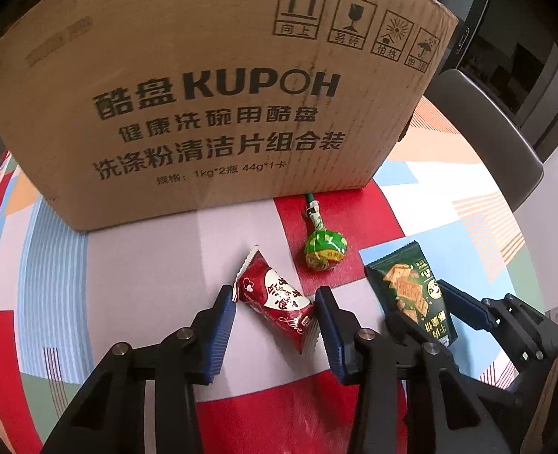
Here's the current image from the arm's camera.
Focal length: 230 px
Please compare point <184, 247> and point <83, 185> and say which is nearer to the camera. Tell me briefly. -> point <83, 185>
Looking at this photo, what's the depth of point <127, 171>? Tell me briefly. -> 9.3 centimeters or so.
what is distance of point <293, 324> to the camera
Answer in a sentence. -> It's about 10.4 centimeters away.
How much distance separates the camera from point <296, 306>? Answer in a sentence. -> Point <296, 306> sits about 10.7 centimeters away.
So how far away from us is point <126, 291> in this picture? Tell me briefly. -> 11.3 centimeters, roughly.
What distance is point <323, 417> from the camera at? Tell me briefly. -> Roughly 9.4 centimeters.
